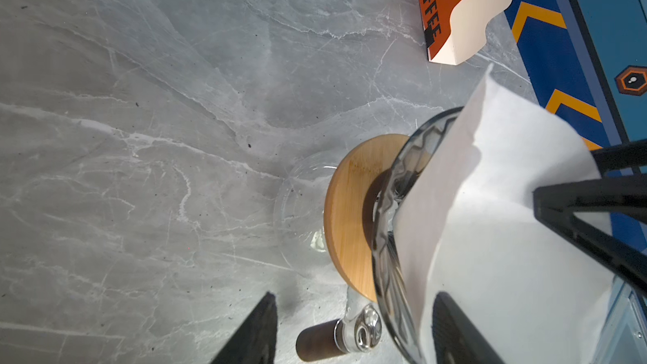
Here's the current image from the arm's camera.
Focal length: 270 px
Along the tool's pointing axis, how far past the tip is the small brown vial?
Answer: 61 mm
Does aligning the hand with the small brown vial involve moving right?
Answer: no
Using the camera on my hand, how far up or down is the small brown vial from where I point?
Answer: down 117 mm
